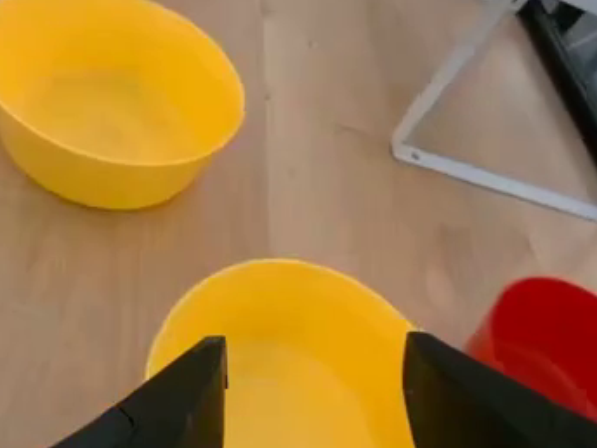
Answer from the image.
> left or right of the gripper, the red bowl @ (556, 337)?
right
> How do I reposition the tool tip sideways and up or down so it's aimed at the yellow bowl @ (111, 82)?
left by 9.0 centimeters / up by 3.8 centimeters
> Find the depth of the red bowl @ (556, 337).
about 29.8 centimeters
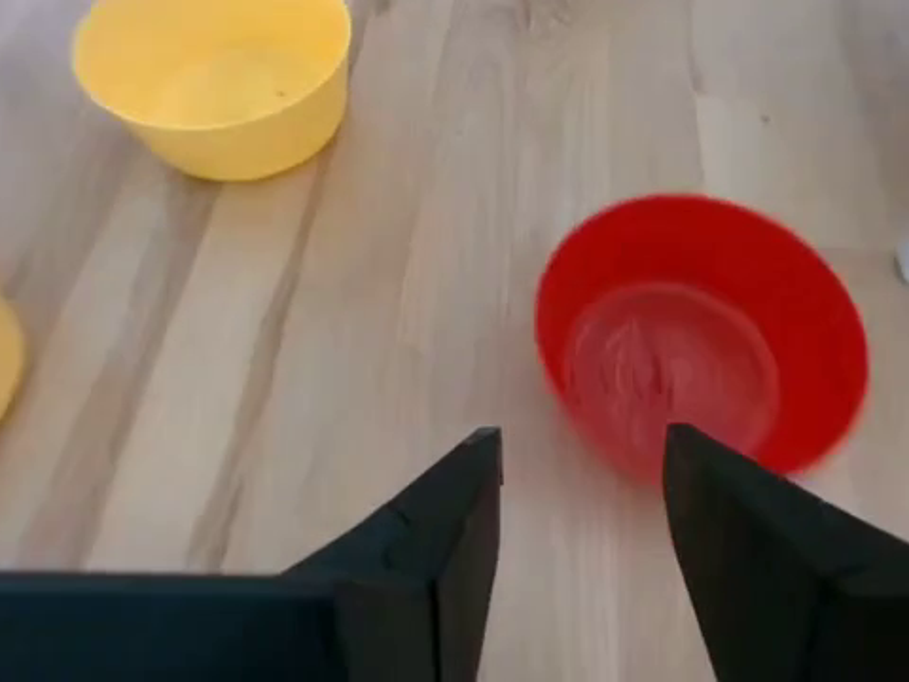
> left or right of the gripper, the red bowl @ (701, 330)?
right
> How do I reposition the tool tip sideways and up or down so it's aimed at the yellow bowl @ (214, 72)?
left by 17.2 centimeters / up by 7.6 centimeters
> Find the depth of the red bowl @ (701, 330).
about 26.2 centimeters
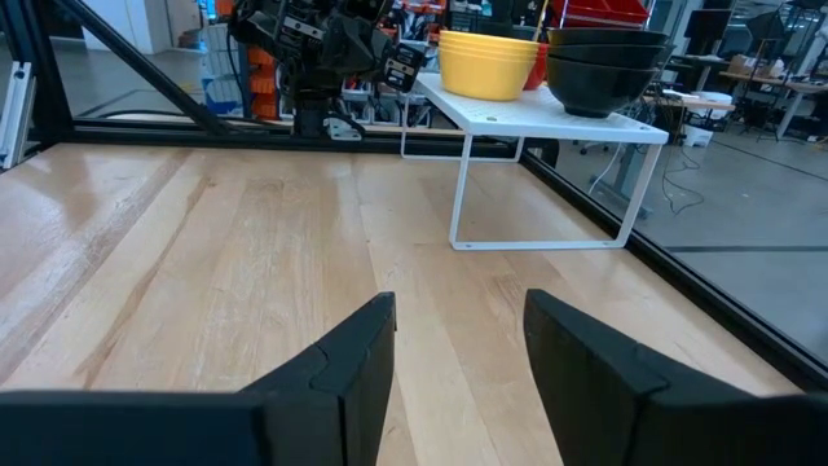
> left or right of the gripper, the yellow bowl @ (487, 78)?
right
> Find the depth of the yellow bowl @ (487, 78).
about 46.9 centimeters
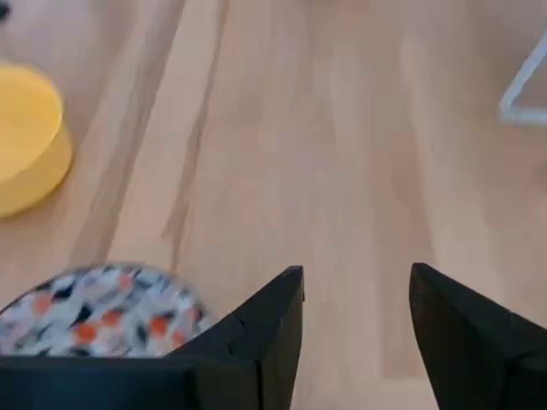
> left or right of the gripper, the yellow bowl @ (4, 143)?
left
> Find the depth of the yellow bowl.
about 29.6 centimeters
